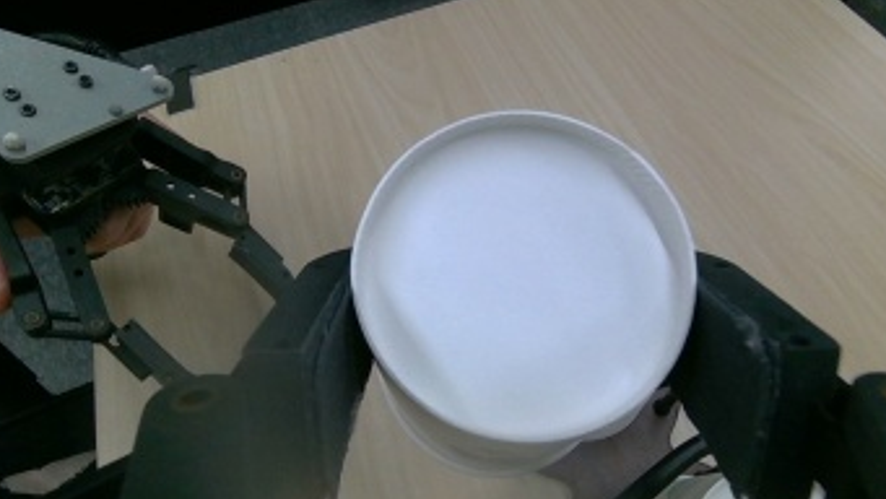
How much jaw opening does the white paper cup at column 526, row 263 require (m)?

approximately 0.051 meters

